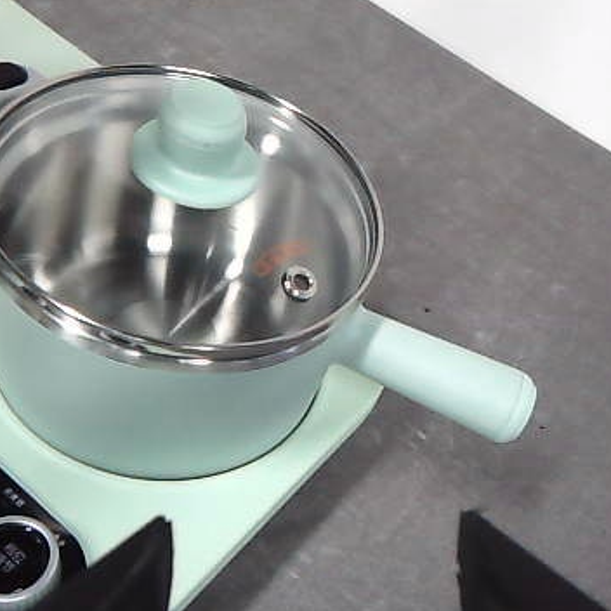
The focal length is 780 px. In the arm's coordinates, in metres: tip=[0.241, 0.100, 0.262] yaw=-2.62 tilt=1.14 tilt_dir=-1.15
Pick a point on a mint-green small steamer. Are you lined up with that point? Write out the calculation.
Mint-green small steamer: at (117, 334)
Spot straight below the gripper: below the image
Offset right in the image ≈ -0.049 m
Offset up in the image ≈ 0.117 m
Image right, in the arm's axes = (cos(yaw), sin(yaw)) = (cos(-2.62), sin(-2.62)) = (-0.867, -0.498)
Image up, in the arm's axes = (-sin(yaw), cos(yaw)) = (0.498, -0.867)
Move = offset right × image right + offset up × image up = -0.049 × (-0.867, -0.498) + 0.117 × (0.498, -0.867) = (0.101, -0.077) m
Goal = tip + move = (0.241, 0.100) + (0.101, -0.077) = (0.342, 0.023) m
Length of the move = √(0.101² + (-0.077)²) = 0.127 m
Lined up (within 0.02 m)? 0.127 ≥ 0.02, so no
